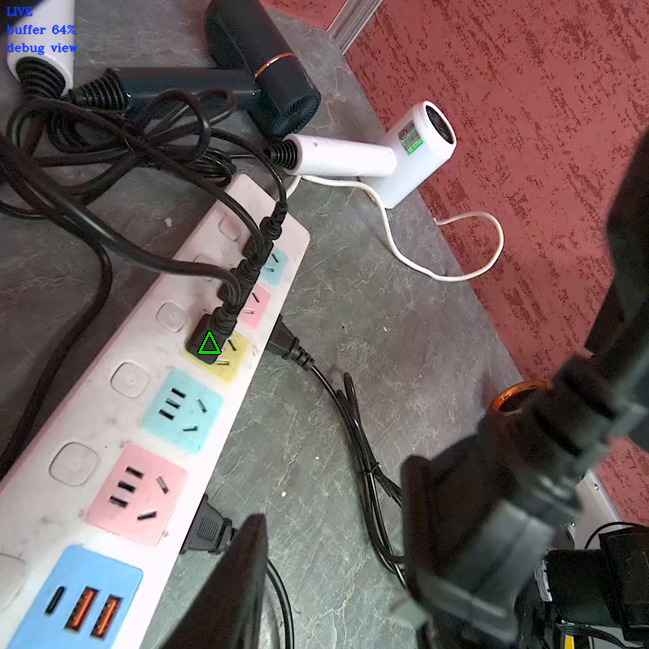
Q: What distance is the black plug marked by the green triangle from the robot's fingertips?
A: Measured at the fingertips, my distance to the black plug marked by the green triangle is 0.146m.
